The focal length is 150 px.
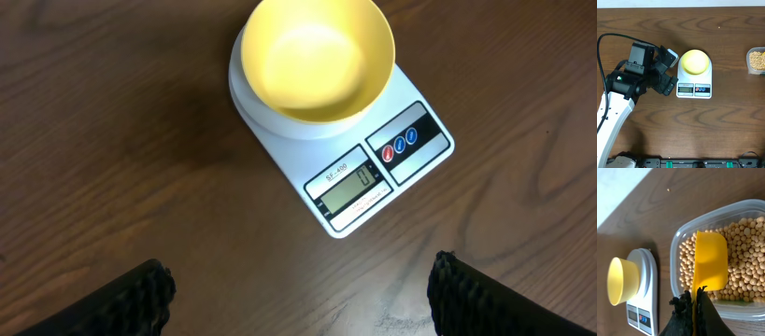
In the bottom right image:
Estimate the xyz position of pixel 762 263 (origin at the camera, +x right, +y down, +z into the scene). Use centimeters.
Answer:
(8.6, 1.3, 15.5)

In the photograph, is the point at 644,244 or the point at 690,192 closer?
the point at 690,192

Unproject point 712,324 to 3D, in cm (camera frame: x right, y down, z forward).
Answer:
(1.3, 2.9, 6.0)

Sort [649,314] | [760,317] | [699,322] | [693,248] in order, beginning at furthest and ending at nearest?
[649,314] → [693,248] → [760,317] → [699,322]

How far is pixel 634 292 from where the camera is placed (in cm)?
37.7

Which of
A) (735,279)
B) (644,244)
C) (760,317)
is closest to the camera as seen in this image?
(760,317)

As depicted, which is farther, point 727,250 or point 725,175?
point 725,175

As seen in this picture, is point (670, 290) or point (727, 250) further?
point (670, 290)

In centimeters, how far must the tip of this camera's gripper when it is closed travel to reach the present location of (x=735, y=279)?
10.2

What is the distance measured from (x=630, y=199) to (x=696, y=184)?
379 millimetres

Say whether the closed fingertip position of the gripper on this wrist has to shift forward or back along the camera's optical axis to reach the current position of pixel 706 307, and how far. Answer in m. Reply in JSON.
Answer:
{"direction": "back", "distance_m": 0.023}

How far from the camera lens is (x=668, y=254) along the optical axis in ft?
1.209

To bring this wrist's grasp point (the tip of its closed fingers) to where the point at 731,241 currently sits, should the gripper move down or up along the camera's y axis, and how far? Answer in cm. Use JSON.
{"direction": "up", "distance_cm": 4.8}

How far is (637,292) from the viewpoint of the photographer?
390 mm

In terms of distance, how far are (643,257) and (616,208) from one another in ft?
1.571

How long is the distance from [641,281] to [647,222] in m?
0.189

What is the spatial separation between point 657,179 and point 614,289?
339 mm

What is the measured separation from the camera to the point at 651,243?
43.9cm

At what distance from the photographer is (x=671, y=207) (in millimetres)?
379

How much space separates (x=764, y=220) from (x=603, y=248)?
86.7 centimetres

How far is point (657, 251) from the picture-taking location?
1.335 ft

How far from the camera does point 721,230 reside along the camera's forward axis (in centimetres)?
19.5

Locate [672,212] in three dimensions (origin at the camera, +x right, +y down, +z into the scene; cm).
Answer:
(-1.9, -9.8, 37.3)

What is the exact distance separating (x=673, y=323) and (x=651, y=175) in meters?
0.512

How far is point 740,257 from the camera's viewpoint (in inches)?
6.83

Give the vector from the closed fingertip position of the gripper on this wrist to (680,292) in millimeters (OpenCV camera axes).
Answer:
(-6, 23, 122)

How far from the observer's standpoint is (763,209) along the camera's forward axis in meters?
0.136
